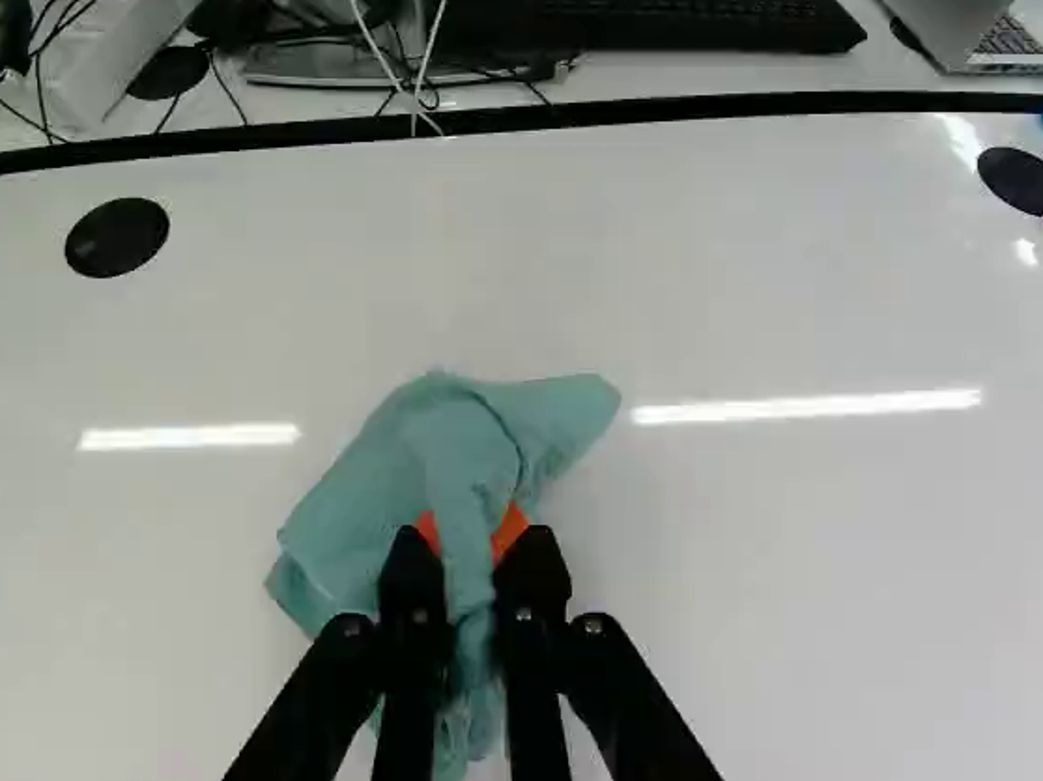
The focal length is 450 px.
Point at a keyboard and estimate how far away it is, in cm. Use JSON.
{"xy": [700, 6], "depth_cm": 43.6}
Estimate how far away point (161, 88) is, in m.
0.45
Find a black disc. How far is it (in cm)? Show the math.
Pixel: (118, 238)
Edges: (67, 262), (166, 213)
Size in the image = √((166 - 67)² + (262 - 213)²) = 110 px
True size ≈ 9.1 cm
Distance = focal length × true size / size in the image = 450 × 9.1 / 110 = 37.2 cm
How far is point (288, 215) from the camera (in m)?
0.39
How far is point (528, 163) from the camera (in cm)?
40.4
